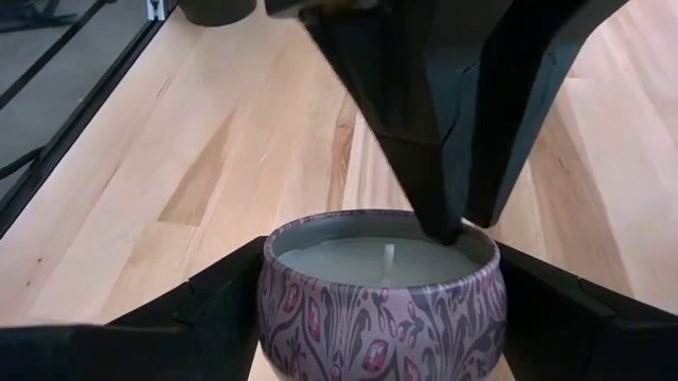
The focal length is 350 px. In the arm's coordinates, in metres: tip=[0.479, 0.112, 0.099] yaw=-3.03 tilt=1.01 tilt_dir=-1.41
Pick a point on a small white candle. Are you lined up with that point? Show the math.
Small white candle: pixel (363, 260)
Going straight down, the gripper lands at: (379, 249)
Gap right in the image ≈ -0.005 m
Gap up in the image ≈ -0.008 m
Image right, in the arm's axes = (cos(yaw), sin(yaw)) = (cos(-3.03), sin(-3.03)) = (-0.994, -0.111)
Image up, in the arm's axes = (-sin(yaw), cos(yaw)) = (0.111, -0.994)
Move = gap right * image right + gap up * image up = -0.005 * (-0.994, -0.111) + (-0.008) * (0.111, -0.994) = (0.004, 0.009) m
Goal = tip + move = (0.479, 0.112) + (0.004, 0.009) = (0.483, 0.121) m
Length of the move = sqrt(0.004^2 + 0.009^2) = 0.010 m
Lined up (within 0.02 m)? 0.010 < 0.02, so yes
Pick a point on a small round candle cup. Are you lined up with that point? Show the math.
Small round candle cup: pixel (398, 319)
Going straight down, the gripper lands at: (379, 249)
Gap right in the image ≈ 0.002 m
Gap up in the image ≈ -0.031 m
Image right, in the arm's axes = (cos(yaw), sin(yaw)) = (cos(-3.03), sin(-3.03)) = (-0.994, -0.111)
Image up, in the arm's axes = (-sin(yaw), cos(yaw)) = (0.111, -0.994)
Move = gap right * image right + gap up * image up = 0.002 * (-0.994, -0.111) + (-0.031) * (0.111, -0.994) = (-0.005, 0.031) m
Goal = tip + move = (0.479, 0.112) + (-0.005, 0.031) = (0.474, 0.143) m
Length of the move = sqrt((-0.005)^2 + 0.031^2) = 0.031 m
Lined up (within 0.02 m)? 0.031 >= 0.02, so no
